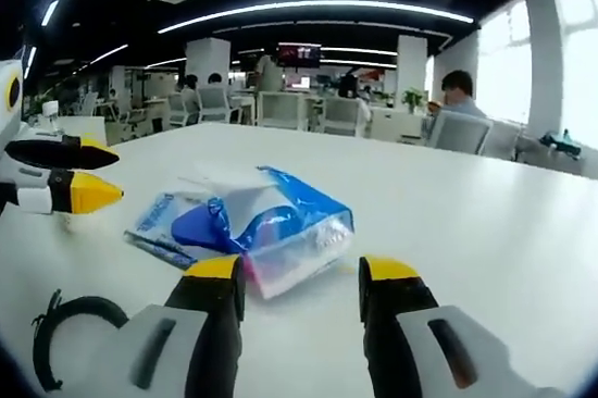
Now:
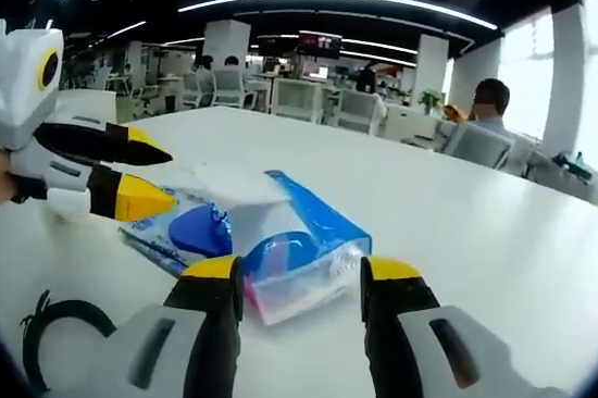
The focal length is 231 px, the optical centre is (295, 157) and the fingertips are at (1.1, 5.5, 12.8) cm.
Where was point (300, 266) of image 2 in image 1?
[289, 235]
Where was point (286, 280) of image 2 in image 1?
[278, 248]
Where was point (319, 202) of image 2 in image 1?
[304, 186]
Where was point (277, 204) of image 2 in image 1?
[265, 189]
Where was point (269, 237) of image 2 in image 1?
[259, 214]
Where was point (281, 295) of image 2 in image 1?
[276, 264]
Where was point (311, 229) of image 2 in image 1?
[295, 204]
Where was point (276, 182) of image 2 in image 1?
[263, 172]
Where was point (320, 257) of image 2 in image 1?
[305, 228]
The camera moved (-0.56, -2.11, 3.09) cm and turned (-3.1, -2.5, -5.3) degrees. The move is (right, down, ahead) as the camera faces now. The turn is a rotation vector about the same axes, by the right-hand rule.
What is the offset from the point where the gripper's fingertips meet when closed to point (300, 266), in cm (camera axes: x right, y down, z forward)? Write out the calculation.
Match in image 1: (289, 235)
Lens distortion: too large to triangulate
Depth ≈ 14.2 cm
Right of the camera ≈ 0.3 cm
Down from the camera ≈ 7.3 cm
From the fingertips = (right, down, depth) − fingertips = (0.3, 7.3, 14.2) − (1.1, 5.5, 12.8) = (-0.8, 1.8, 1.4) cm
Between the fingers? maybe
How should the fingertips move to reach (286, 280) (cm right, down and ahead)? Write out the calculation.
Match in image 1: (278, 248)
Lens distortion: too large to triangulate
Depth ≈ 13.8 cm
Right of the camera ≈ -0.6 cm
Down from the camera ≈ 8.2 cm
From the fingertips = (right, down, depth) − fingertips = (-0.6, 8.2, 13.8) − (1.1, 5.5, 12.8) = (-1.7, 2.7, 1.0) cm
Between the fingers? no
